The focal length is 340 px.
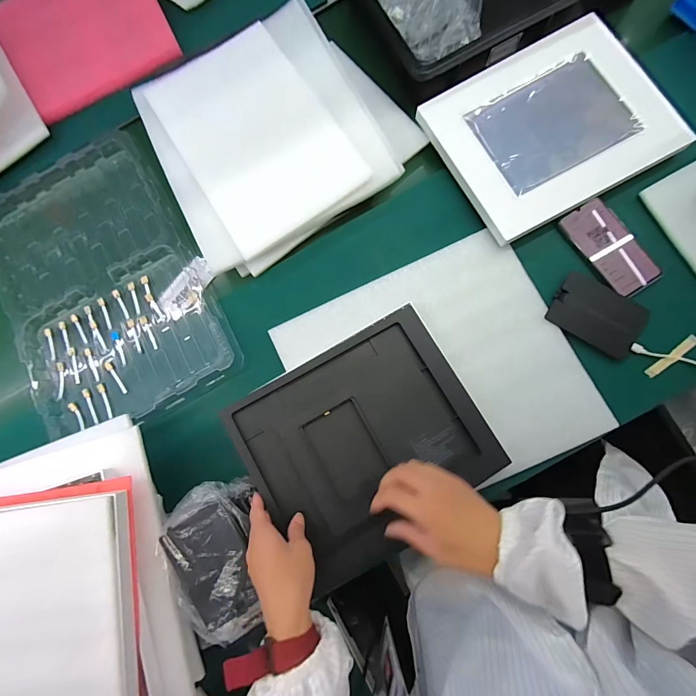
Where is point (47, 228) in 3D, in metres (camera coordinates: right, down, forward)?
(-0.534, -0.210, 0.592)

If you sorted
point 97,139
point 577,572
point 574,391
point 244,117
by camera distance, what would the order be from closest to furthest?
point 577,572
point 574,391
point 244,117
point 97,139

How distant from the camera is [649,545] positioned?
26.2 centimetres

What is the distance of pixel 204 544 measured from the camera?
0.381 m

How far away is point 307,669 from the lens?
275 mm

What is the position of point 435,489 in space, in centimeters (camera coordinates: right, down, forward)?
(8.4, 13.8, 33.3)

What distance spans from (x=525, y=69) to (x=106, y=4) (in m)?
0.741

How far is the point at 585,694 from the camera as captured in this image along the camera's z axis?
0.765 feet

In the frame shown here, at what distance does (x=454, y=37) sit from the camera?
1.852 ft

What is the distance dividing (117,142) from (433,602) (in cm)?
84.6

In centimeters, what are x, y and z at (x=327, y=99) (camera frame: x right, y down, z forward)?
(-3.3, -37.5, 52.8)

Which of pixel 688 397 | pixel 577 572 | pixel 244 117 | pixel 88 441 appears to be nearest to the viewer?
pixel 577 572

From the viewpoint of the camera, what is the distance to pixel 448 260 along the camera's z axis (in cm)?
52.0

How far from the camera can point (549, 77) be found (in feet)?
1.770

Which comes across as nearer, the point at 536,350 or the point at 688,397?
the point at 536,350

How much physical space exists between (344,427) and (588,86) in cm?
62.1

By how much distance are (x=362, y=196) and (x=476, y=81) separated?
0.256m

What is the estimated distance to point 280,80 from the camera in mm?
536

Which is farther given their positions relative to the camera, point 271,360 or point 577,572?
point 271,360

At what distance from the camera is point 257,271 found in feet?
1.726

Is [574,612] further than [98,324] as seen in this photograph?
No

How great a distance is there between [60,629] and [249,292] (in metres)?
0.453

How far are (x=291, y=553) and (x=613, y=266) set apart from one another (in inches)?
22.01
